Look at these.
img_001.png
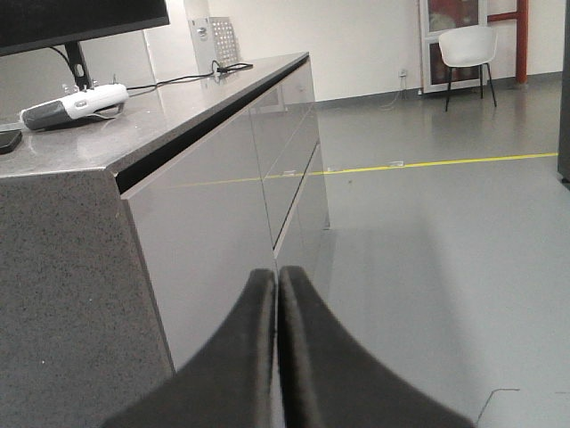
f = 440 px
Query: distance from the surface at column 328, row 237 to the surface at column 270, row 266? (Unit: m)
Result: 1.20 meters
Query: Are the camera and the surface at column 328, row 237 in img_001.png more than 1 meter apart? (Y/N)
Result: Y
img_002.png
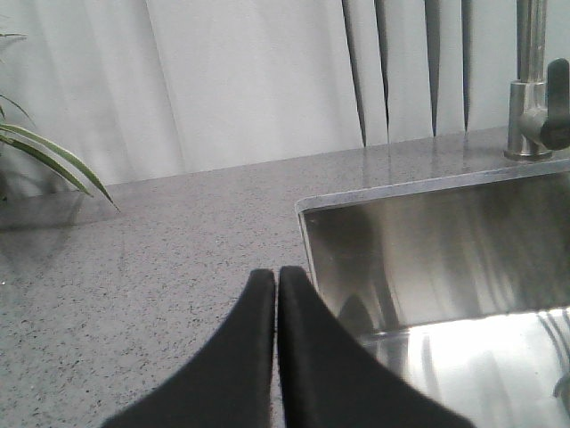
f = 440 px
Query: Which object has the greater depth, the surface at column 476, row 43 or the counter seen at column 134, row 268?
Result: The surface at column 476, row 43
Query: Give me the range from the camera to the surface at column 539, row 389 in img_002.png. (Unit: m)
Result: 0.45 meters
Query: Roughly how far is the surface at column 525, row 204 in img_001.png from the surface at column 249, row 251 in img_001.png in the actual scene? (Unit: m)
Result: 1.90 meters
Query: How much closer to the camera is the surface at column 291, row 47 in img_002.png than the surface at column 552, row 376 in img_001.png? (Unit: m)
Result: 0.61 meters
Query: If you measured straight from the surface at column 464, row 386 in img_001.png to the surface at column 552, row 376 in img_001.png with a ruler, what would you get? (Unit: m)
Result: 0.24 meters
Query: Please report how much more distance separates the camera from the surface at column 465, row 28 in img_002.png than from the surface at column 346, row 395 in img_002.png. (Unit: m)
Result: 0.56 meters
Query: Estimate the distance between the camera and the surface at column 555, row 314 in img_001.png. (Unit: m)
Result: 1.46 meters
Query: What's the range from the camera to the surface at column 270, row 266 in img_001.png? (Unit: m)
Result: 1.08 meters
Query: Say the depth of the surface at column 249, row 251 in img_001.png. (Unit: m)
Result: 0.93 meters
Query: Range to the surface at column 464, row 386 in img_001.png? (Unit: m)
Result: 1.24 meters
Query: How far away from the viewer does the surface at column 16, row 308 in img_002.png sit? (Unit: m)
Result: 0.37 meters
